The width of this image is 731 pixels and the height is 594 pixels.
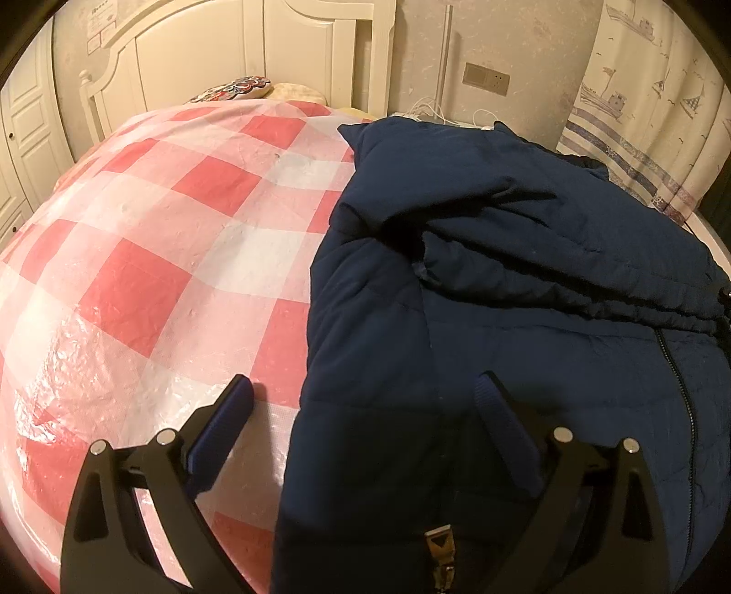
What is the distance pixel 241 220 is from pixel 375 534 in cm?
18.8

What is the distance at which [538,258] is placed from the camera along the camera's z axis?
115 millimetres

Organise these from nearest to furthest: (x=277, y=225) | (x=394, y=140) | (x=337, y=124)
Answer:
(x=394, y=140)
(x=277, y=225)
(x=337, y=124)

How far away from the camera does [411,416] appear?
9.2 cm

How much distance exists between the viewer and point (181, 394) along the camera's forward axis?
0.105 meters

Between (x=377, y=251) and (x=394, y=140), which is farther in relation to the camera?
(x=394, y=140)

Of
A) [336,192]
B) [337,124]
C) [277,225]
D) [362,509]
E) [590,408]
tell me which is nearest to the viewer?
[362,509]

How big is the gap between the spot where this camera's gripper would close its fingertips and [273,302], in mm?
58

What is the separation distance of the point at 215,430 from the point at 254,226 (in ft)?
0.448

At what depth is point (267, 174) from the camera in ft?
0.676

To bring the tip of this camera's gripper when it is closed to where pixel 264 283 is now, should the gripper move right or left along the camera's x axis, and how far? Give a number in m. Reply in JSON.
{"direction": "left", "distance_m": 0.053}

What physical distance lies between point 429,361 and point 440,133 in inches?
5.38

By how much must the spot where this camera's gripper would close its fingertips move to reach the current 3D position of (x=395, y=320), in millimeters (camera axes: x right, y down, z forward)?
(13, -27, -17)

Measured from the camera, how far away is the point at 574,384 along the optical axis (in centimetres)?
9.9

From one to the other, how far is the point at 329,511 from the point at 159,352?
0.349 feet

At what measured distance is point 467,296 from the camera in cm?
12.7

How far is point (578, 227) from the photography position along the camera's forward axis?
11.8 centimetres

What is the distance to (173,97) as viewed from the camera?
0.721m

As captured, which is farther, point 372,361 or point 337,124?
point 337,124

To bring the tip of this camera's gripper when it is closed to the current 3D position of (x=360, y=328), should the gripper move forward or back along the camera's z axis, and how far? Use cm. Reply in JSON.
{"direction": "back", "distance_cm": 2.3}

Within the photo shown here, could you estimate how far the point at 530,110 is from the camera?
73.7cm

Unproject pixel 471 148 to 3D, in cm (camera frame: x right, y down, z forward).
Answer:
(6.0, -8.5, 13.3)

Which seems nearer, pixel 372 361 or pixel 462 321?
pixel 372 361

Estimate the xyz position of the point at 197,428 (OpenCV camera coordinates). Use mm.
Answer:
(-52, 40, 70)

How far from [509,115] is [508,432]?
1.117 meters

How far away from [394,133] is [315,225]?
0.262 feet

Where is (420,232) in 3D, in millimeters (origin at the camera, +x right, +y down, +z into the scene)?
(26, -31, 124)
